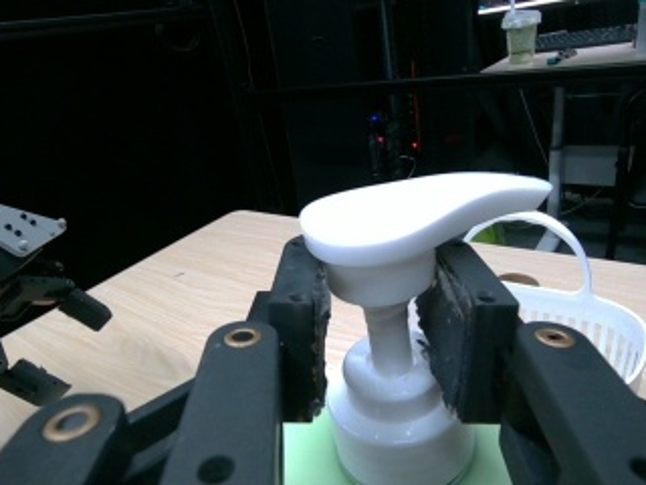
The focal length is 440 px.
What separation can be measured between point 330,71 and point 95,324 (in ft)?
4.81

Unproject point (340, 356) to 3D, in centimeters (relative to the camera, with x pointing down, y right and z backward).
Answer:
(11.2, 1.7, -43.2)

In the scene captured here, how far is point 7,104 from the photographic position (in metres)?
1.15

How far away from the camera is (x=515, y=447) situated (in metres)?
0.07

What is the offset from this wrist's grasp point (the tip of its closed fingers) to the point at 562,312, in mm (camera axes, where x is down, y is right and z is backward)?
(42, 156, -190)

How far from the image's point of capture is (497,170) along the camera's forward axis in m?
2.14

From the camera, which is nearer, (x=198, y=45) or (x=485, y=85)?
(x=485, y=85)

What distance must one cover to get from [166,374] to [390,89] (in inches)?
40.02

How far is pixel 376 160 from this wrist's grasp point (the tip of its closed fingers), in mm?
1860

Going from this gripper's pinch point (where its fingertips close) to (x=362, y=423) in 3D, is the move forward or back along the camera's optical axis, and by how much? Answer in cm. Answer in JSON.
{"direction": "back", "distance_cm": 2.0}

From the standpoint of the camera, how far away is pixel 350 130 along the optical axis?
1741 mm

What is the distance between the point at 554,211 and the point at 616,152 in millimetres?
301

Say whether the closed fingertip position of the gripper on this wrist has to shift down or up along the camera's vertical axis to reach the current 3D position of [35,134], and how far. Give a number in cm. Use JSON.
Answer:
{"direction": "up", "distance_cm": 30.3}

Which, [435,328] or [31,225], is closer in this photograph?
[435,328]

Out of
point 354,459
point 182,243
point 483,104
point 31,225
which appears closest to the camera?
point 354,459

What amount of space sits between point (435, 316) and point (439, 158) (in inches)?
86.03

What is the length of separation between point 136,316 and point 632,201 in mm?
1159

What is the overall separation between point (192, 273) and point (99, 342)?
0.16 metres

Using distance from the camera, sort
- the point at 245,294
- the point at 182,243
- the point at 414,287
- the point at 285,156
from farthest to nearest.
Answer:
the point at 285,156, the point at 182,243, the point at 245,294, the point at 414,287

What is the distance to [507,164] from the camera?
2094mm

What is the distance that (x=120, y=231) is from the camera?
1479mm

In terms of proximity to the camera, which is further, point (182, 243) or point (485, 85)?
point (485, 85)

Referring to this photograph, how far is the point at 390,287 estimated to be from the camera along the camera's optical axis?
8.8 centimetres

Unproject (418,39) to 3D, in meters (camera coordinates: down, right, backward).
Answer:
(-0.916, 0.434, -1.957)

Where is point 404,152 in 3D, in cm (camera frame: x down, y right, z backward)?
(-44.5, 40.6, -215.7)

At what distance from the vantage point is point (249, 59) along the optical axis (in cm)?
159.0

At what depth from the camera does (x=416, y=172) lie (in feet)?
7.21
